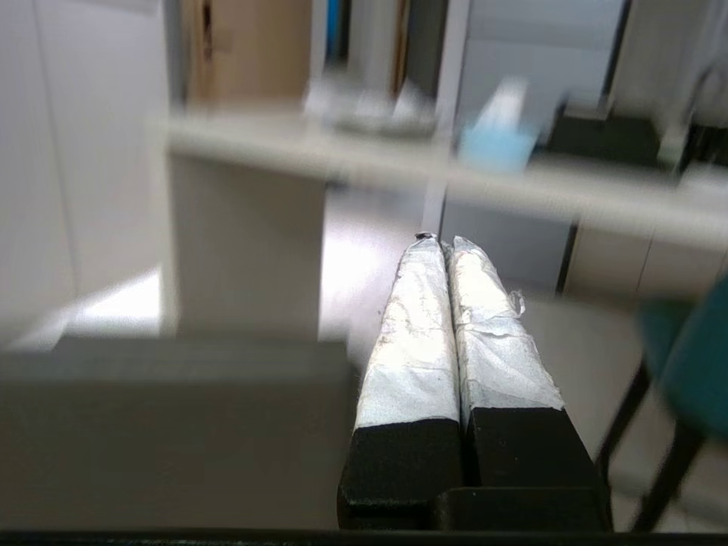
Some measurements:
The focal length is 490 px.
The depth of the spot at column 685, row 87 is 237 centimetres.
The image puts the spot at column 24, row 518 at a depth of 36 centimetres.
The distance between the lens and the spot at column 92, row 226 is 191 centimetres.
Taking the spot at column 282, row 178 as the reference, the spot at column 289, row 39 is farther away by 176 centimetres.
Relative to the camera, the spot at column 358, row 292 sits at a depth of 222 centimetres.
The distance between the camera and the spot at column 503, row 215 comes out to 231 centimetres.
The spot at column 289, row 39 and the spot at column 92, row 226 are 166 centimetres apart.
